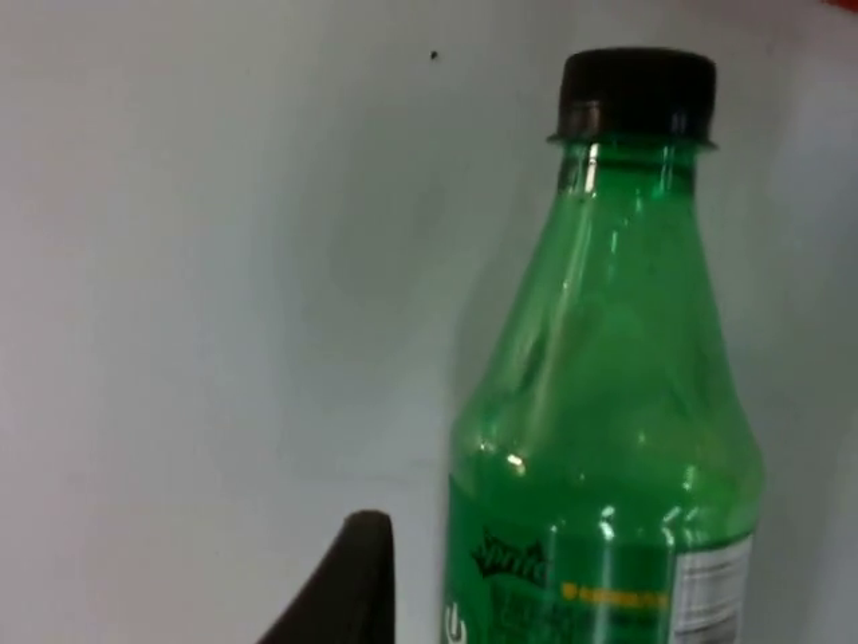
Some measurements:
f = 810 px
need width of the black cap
1.8 centimetres.
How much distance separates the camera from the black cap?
15.5 centimetres.
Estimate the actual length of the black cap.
3.0 centimetres.
